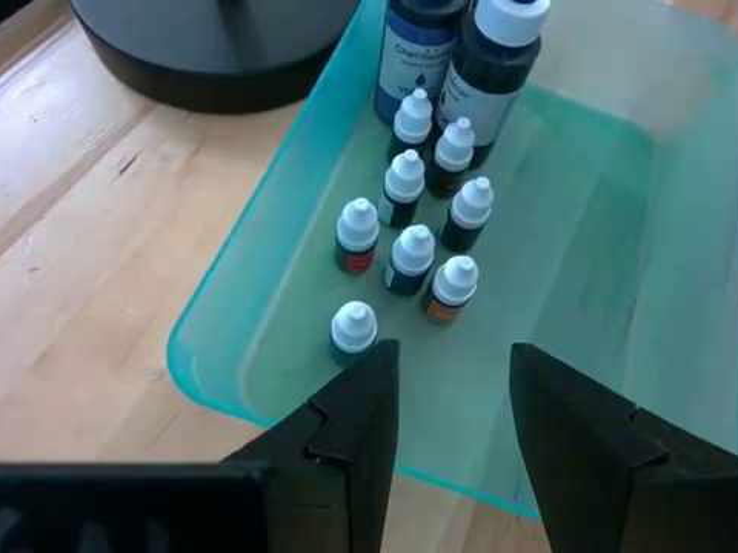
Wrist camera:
sensor-to-spot at <274, 516> distance (centimeters) = 3.6
depth of the green tray located at <646, 200> (centimeters) = 27.2
measured depth of the spot at <626, 152> (centimeters) = 28.6
